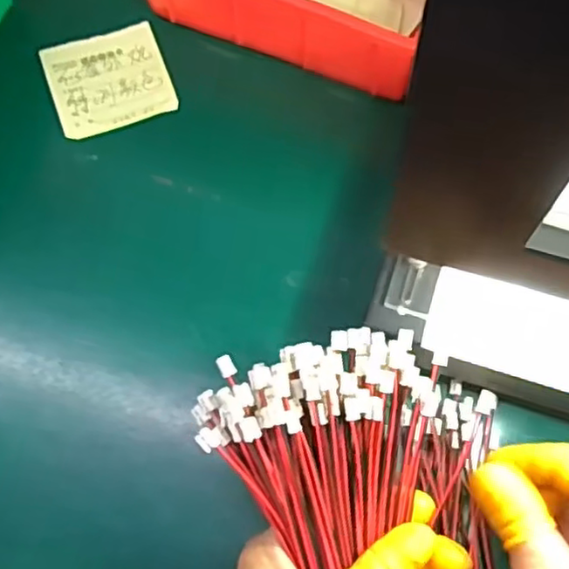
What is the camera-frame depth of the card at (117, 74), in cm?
41.3
